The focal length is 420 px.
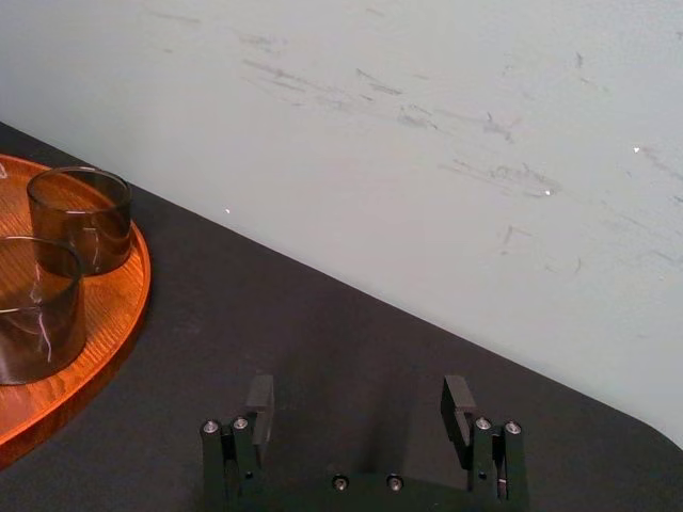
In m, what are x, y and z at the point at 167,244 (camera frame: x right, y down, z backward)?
(-0.165, -0.017, -0.390)

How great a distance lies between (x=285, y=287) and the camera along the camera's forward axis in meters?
0.39

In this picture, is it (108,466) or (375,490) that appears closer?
(375,490)

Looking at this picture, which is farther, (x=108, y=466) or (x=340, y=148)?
(x=340, y=148)

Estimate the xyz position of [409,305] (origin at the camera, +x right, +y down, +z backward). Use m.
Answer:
(0.065, 0.042, -0.415)

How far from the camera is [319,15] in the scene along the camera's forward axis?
32.3 cm

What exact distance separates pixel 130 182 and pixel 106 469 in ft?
1.08

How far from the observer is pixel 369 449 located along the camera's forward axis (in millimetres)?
277

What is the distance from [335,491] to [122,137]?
0.44 metres

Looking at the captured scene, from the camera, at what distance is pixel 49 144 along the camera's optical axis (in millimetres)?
474

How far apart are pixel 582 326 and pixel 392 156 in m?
0.23

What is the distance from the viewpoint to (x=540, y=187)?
1.075ft

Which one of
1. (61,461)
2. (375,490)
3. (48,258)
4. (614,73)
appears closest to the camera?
(375,490)

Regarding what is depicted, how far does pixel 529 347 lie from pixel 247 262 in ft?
0.92

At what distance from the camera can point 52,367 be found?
0.809ft

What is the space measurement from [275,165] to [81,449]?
0.27m

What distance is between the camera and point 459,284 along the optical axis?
1.274 ft

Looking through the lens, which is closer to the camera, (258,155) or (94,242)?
(94,242)

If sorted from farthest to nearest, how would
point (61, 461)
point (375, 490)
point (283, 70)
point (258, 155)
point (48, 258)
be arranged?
point (258, 155) > point (283, 70) > point (48, 258) > point (61, 461) > point (375, 490)

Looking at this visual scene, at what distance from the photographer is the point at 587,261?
34.2cm

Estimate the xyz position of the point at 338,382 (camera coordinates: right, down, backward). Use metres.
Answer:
(-0.004, 0.090, -0.317)

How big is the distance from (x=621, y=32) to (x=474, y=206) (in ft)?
0.49

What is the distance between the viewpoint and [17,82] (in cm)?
45.0
